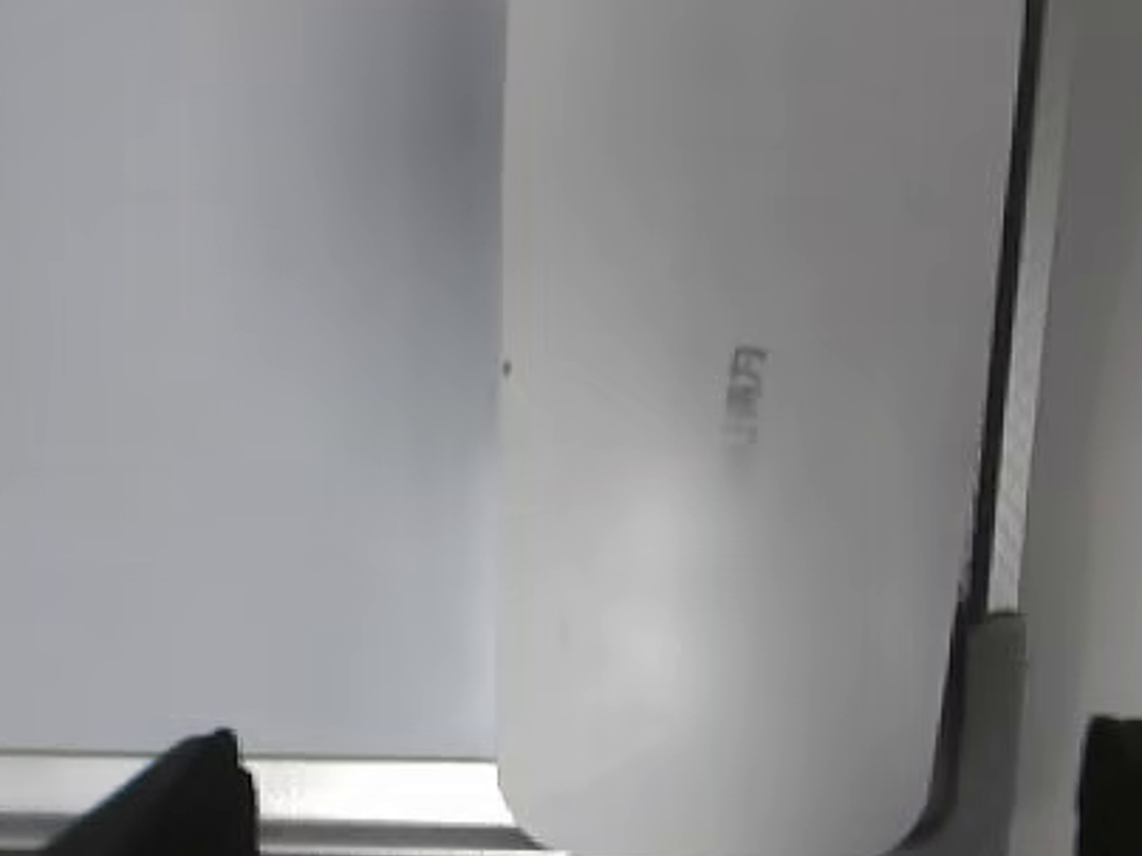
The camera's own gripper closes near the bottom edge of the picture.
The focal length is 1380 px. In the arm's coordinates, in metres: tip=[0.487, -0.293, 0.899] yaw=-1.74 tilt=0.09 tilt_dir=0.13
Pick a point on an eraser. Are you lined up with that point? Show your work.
Eraser: at (739, 371)
Where the gripper would land: (663, 543)
Gap right in the picture ≈ 0.009 m
Gap up in the picture ≈ 0.023 m
Picture right, in the arm's axes = (cos(yaw), sin(yaw)) = (cos(-1.74), sin(-1.74)) = (-0.168, -0.986)
Picture up, in the arm's axes = (-sin(yaw), cos(yaw)) = (0.986, -0.168)
Move = gap right × picture right + gap up × picture up = 0.009 × (-0.168, -0.986) + 0.023 × (0.986, -0.168) = (0.021, -0.013) m
Target = tip + move = (0.487, -0.293) + (0.021, -0.013) = (0.508, -0.306) m
Distance to move = √(0.021² + (-0.013)²) = 0.025 m
Lined up (within 0.02 m)? 0.025 ≥ 0.02, so no
